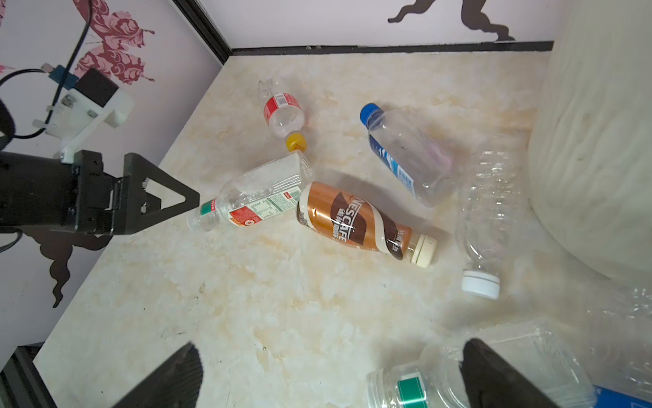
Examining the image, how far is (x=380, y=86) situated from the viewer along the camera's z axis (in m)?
0.44

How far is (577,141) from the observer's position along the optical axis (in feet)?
0.59

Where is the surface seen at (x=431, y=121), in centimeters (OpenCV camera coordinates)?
(14.9, -10.9, 37.9)

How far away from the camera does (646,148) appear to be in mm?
137

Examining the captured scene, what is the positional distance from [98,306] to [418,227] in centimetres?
56.2

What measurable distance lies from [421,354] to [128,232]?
0.964ft

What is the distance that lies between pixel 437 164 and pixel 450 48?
0.25 meters

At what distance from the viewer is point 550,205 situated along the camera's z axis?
0.25 metres

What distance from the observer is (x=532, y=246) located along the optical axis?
0.27m

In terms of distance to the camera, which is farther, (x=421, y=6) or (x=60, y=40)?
(x=60, y=40)

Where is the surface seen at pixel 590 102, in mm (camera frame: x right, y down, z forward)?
(157, -56, 157)

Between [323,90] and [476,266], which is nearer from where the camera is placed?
[476,266]

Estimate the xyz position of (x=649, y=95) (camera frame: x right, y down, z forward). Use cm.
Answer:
(15.1, -4.7, 12.2)

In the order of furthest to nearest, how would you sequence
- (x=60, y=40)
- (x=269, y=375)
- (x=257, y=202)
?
(x=60, y=40)
(x=257, y=202)
(x=269, y=375)

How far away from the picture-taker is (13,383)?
1.579ft

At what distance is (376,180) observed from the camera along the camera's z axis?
1.233ft

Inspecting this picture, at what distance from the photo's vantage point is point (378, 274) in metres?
0.32

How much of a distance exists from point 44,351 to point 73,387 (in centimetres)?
12.4

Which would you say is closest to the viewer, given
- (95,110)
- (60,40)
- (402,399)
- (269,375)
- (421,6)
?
(402,399)

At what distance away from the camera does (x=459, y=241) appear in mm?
302

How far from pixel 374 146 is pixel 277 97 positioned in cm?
18.9

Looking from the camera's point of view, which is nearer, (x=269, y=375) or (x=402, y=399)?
(x=402, y=399)

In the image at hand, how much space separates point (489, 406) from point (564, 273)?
24.8cm
